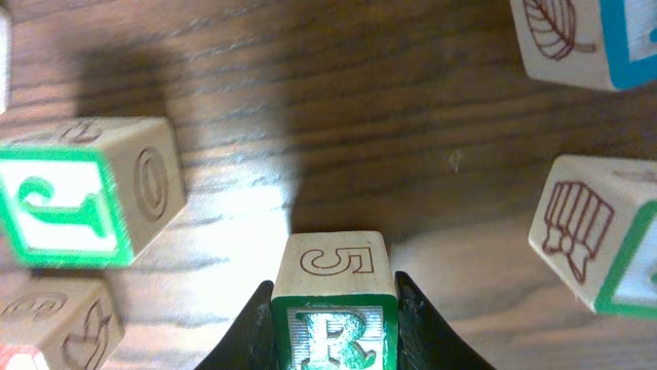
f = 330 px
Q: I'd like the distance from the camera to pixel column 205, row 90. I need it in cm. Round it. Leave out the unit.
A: 9
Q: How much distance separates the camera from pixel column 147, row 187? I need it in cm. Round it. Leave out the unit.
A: 8
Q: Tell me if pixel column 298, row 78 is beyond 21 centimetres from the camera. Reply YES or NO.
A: NO.
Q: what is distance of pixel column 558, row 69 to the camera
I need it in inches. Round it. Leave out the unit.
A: 3
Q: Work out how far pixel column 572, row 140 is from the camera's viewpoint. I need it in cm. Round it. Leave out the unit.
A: 9
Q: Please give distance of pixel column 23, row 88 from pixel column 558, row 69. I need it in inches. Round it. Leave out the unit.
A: 6
